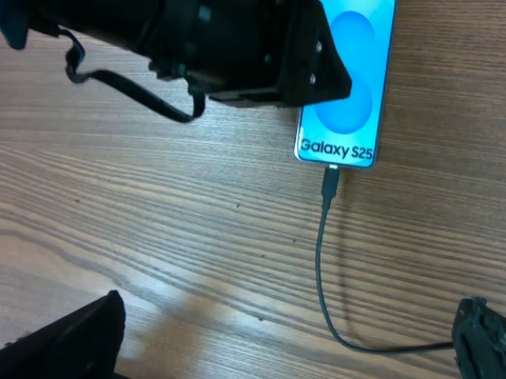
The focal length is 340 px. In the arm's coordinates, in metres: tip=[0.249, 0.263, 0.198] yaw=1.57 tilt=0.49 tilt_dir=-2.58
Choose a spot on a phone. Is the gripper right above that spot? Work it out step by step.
Phone: at (338, 124)
Where the gripper would land: (356, 223)
Gap right in the image: about -0.013 m
Gap up in the image: about 0.082 m
Image right, in the arm's axes = (cos(yaw), sin(yaw)) = (cos(1.57), sin(1.57)) = (0.001, 1.000)
Image up, in the arm's axes = (-sin(yaw), cos(yaw)) = (-1.000, 0.001)
Move = gap right * image right + gap up * image up = -0.013 * (0.001, 1.000) + 0.082 * (-1.000, 0.001) = (-0.082, -0.013) m
Goal = tip + move = (0.249, 0.263) + (-0.082, -0.013) = (0.167, 0.250) m
Distance to move = sqrt((-0.082)^2 + (-0.013)^2) = 0.083 m
Lined up (within 0.02 m)? 0.083 >= 0.02, so no
